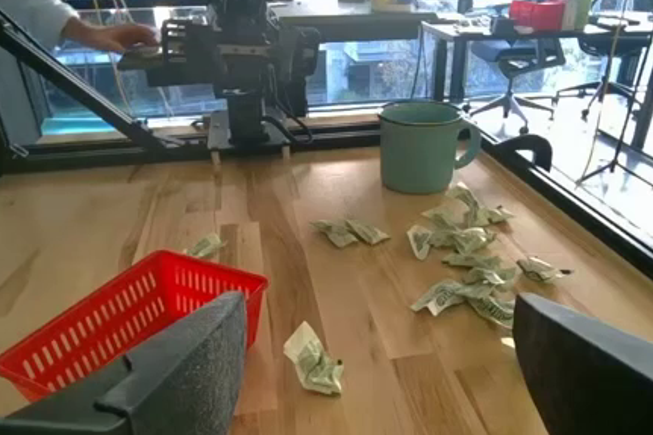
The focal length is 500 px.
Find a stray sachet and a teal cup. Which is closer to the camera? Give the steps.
Stray sachet: at (320, 370), depth ≈ 37.6 cm
Teal cup: at (424, 125), depth ≈ 60.1 cm
Comparison: 37.6 < 60.1
Closer to the camera: stray sachet
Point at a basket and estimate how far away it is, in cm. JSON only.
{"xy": [171, 284], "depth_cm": 41.9}
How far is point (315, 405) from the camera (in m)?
0.348
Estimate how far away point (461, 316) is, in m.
0.432
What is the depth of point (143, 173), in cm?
71.0
